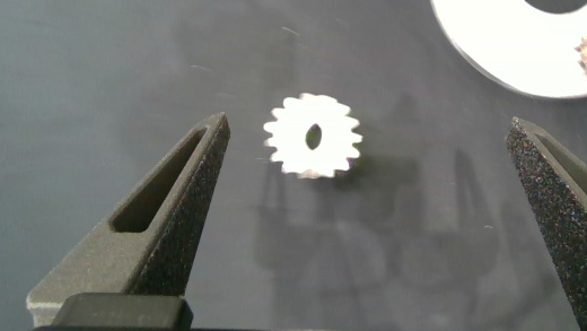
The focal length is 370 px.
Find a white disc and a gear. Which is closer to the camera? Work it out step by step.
White disc: pixel (516, 41), depth ≈ 20.1 cm
Gear: pixel (308, 111), depth ≈ 18.0 cm
Compare the depths: 18.0 < 20.1
Closer to the camera: gear
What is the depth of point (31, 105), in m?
0.21
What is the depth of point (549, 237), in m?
0.10
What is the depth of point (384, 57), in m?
0.21
